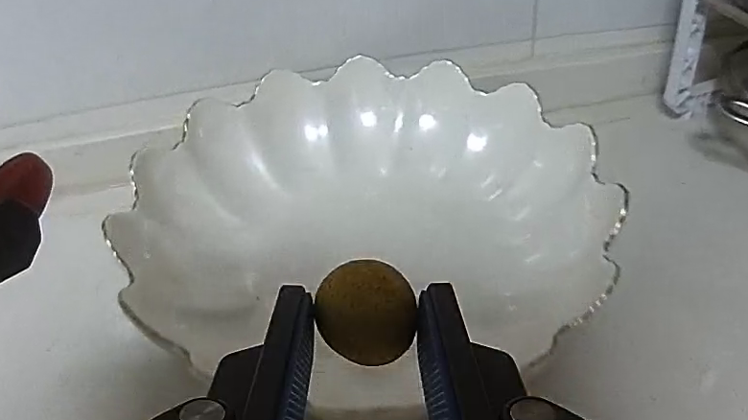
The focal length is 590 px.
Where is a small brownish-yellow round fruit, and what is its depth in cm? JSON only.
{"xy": [363, 303], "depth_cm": 11.7}
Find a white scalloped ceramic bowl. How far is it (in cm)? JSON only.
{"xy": [422, 173], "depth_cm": 41.2}
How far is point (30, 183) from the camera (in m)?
0.134
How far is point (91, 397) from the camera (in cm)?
28.2
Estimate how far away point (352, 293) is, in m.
0.118
